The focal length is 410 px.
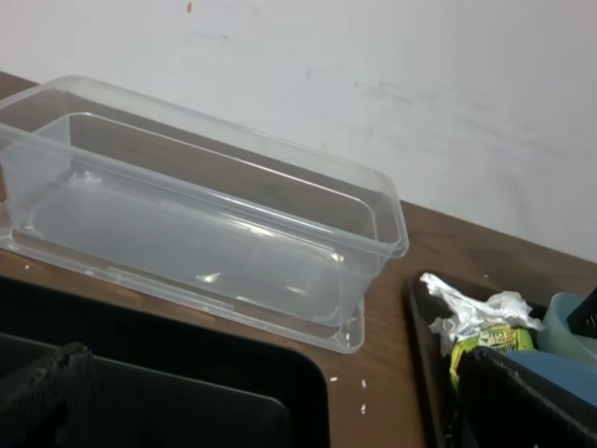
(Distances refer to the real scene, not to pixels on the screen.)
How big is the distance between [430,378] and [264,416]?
0.141 m

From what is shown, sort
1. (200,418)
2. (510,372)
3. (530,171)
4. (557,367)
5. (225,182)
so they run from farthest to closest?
(530,171) → (225,182) → (557,367) → (200,418) → (510,372)

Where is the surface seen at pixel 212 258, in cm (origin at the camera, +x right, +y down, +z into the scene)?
(-6.8, 2.7, 31.4)

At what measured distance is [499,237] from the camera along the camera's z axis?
634 mm

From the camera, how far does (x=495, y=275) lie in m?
0.523

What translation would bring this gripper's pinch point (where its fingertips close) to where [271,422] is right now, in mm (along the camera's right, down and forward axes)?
(-11, 93, 161)

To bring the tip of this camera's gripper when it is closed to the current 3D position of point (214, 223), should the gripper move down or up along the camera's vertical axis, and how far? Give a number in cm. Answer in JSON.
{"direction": "up", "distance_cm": 3.4}

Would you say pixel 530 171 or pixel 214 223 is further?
pixel 530 171

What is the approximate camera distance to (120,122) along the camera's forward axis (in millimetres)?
382

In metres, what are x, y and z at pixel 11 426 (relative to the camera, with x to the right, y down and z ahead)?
(-0.050, 0.035, 0.067)

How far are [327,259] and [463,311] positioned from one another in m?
0.140

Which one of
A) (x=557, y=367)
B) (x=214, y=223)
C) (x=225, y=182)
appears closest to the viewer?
(x=214, y=223)

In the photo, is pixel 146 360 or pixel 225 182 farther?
pixel 225 182

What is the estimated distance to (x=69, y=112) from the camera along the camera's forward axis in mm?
362

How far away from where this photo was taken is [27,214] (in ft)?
1.015

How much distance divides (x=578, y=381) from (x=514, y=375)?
1.053 feet

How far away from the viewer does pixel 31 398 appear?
0.072 m

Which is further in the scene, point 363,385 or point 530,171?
point 530,171

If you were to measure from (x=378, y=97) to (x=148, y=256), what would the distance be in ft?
1.289

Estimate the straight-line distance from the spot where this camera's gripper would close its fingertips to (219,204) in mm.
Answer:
192

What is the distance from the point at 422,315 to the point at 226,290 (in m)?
0.191

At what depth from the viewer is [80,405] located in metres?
0.090

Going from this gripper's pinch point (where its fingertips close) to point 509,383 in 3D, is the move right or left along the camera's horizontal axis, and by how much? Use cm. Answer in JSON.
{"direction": "right", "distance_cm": 4.6}

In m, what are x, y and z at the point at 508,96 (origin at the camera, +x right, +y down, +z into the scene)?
(0.282, -0.172, 0.557)

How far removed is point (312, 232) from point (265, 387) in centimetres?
10.9

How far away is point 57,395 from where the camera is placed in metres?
0.080

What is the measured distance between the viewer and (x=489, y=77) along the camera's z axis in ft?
1.790
